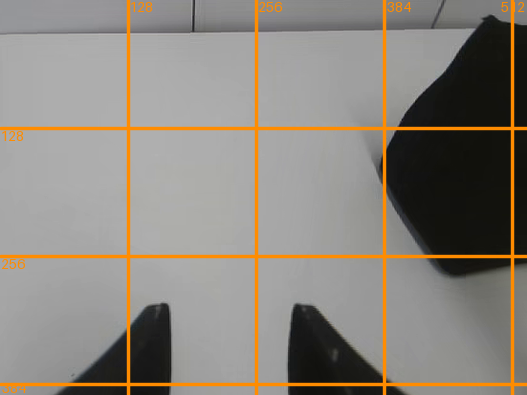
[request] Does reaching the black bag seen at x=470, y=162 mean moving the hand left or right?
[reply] My answer: right.
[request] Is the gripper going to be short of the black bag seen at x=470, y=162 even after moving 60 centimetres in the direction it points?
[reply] No.
